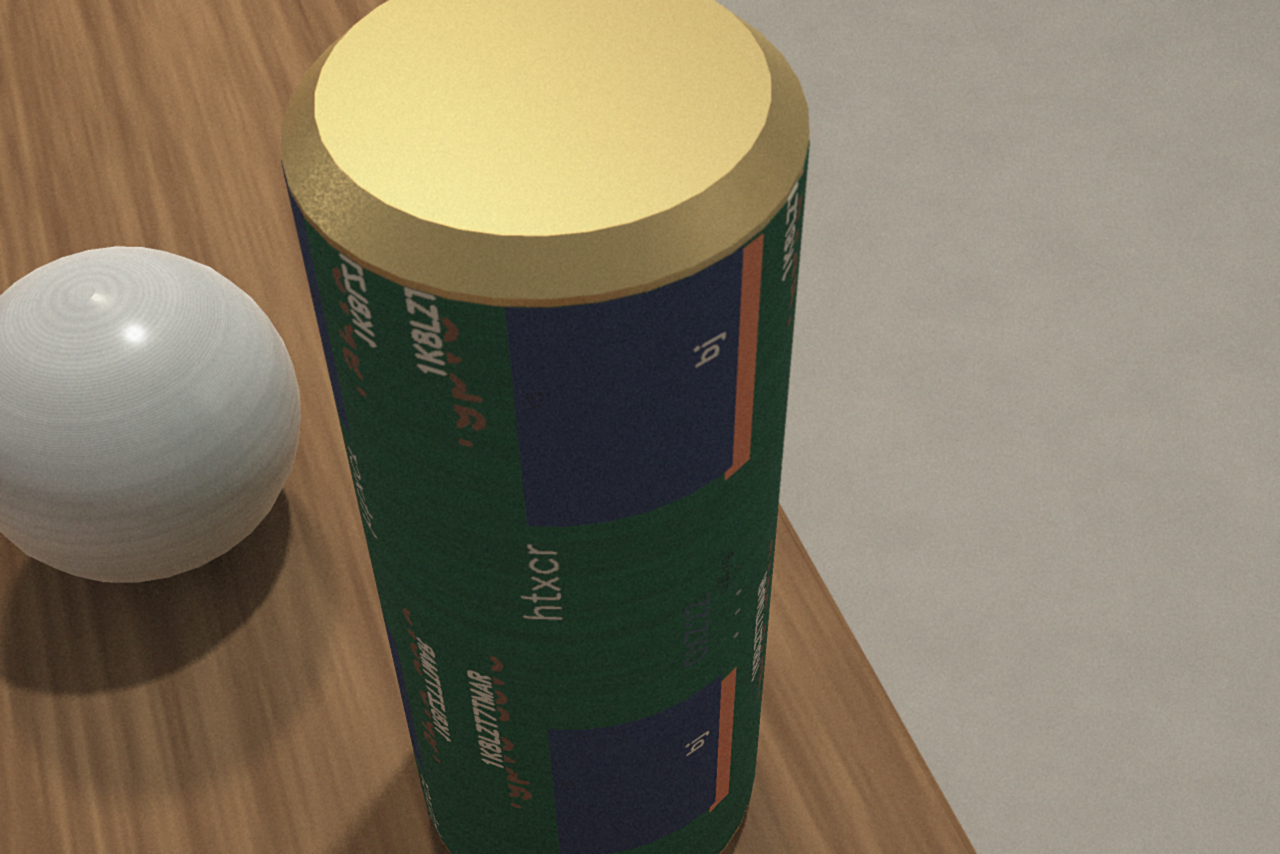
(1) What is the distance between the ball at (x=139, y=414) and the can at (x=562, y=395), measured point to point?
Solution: 0.116 meters
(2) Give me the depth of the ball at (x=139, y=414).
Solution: About 0.246 meters.
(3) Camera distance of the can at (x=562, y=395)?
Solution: It's roughly 0.153 meters from the lens.
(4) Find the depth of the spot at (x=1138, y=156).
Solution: Approximately 1.306 meters.
